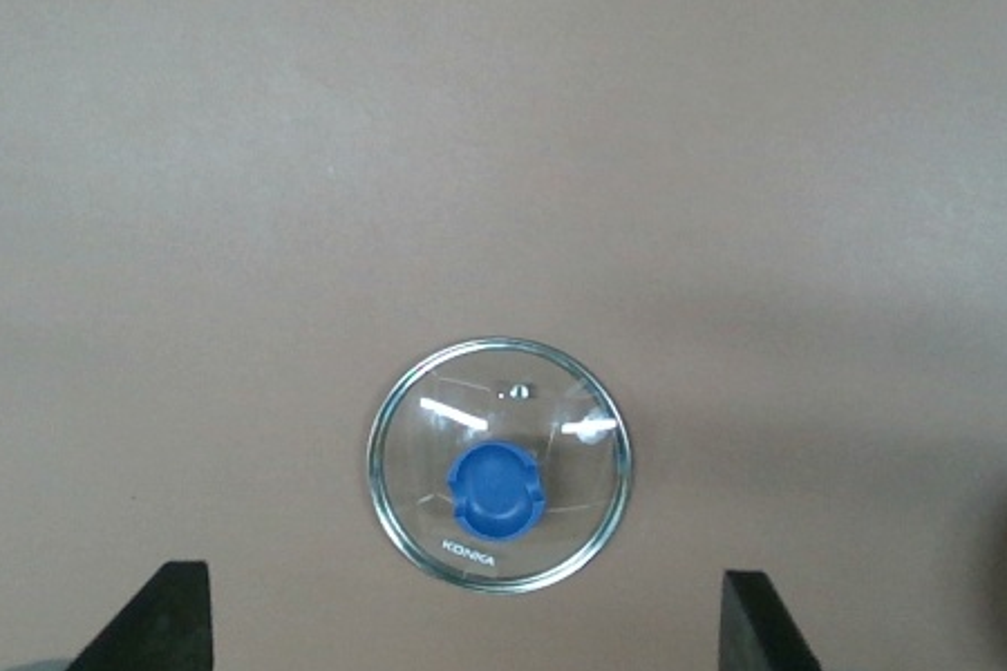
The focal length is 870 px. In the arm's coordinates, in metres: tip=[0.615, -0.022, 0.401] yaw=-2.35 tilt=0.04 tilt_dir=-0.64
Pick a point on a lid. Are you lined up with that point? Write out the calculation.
Lid: at (502, 461)
Going straight down, the gripper lands at: (511, 358)
Gap right in the image ≈ -0.005 m
Gap up in the image ≈ -0.057 m
Image right, in the arm's axes = (cos(yaw), sin(yaw)) = (cos(-2.35), sin(-2.35)) = (-0.703, -0.711)
Image up, in the arm's axes = (-sin(yaw), cos(yaw)) = (0.711, -0.703)
Move = gap right × image right + gap up × image up = -0.005 × (-0.703, -0.711) + (-0.057) × (0.711, -0.703) = (-0.037, 0.044) m
Goal = tip + move = (0.615, -0.022) + (-0.037, 0.044) = (0.578, 0.022) m
Distance to move = √((-0.037)² + 0.044²) = 0.057 m
Lined up (within 0.02 m)? 0.057 ≥ 0.02, so no
